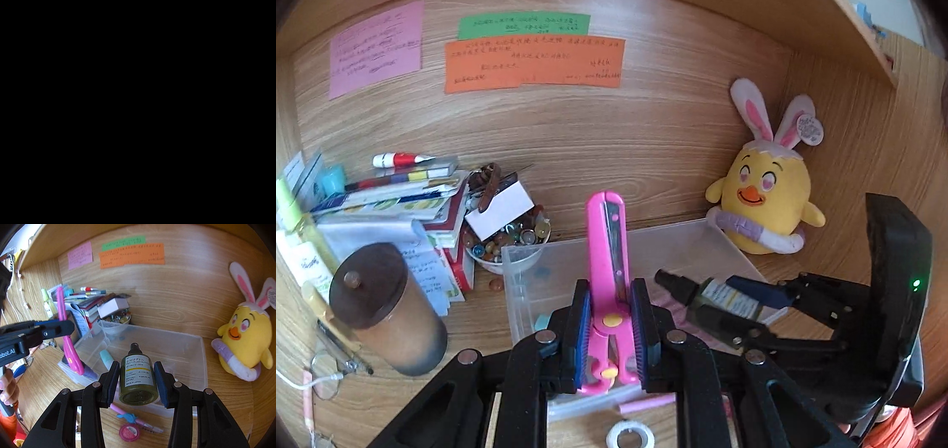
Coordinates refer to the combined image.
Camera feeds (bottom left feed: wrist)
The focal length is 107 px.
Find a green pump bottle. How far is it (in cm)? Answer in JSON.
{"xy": [138, 375], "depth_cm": 9.6}
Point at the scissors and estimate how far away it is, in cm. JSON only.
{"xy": [69, 344], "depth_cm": 12.5}
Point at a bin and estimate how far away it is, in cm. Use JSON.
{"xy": [198, 362], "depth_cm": 18.1}
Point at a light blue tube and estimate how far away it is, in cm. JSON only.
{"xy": [107, 358], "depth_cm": 24.8}
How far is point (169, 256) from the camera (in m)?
0.203
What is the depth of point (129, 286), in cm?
30.2
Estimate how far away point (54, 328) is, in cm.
9.0
